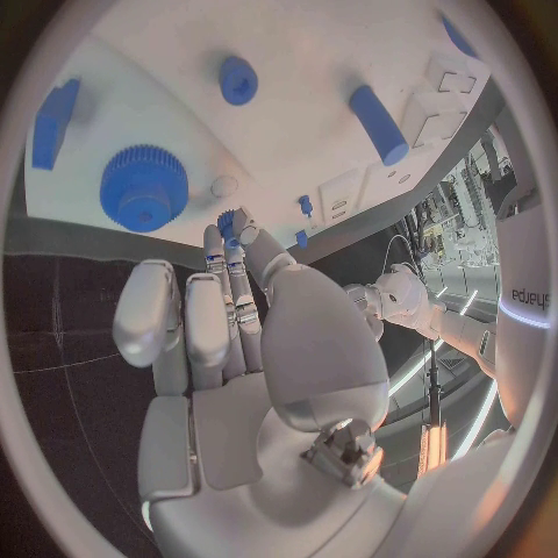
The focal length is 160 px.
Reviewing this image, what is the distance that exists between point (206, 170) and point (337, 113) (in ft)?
0.306

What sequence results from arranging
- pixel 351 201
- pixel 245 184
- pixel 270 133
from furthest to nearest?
pixel 351 201 → pixel 245 184 → pixel 270 133

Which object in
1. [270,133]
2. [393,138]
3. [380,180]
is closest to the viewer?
[393,138]

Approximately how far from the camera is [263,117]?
0.066 m

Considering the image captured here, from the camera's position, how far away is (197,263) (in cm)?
24.5

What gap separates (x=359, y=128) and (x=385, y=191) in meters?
0.185

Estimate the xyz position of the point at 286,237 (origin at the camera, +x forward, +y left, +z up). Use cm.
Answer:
(29.3, -2.5, 6.2)

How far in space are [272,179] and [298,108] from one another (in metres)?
0.057

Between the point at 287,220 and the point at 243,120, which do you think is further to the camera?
the point at 287,220

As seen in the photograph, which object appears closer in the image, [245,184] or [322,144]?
[322,144]

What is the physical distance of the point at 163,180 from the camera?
0.073 metres

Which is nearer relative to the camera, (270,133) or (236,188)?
(270,133)

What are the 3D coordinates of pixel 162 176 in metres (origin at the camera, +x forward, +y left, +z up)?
(0.070, 0.065, 0.048)

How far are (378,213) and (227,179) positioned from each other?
1.254 ft

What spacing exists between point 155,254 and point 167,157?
135 millimetres

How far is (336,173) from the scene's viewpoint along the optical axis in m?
0.152

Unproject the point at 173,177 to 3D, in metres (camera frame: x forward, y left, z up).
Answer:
(0.076, 0.061, 0.049)

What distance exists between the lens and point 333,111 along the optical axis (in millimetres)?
69

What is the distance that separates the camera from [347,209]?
234 millimetres

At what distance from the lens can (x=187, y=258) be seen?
21.8 cm

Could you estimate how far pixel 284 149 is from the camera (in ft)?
0.305

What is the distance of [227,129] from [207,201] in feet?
0.235

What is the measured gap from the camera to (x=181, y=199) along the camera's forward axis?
9.5cm
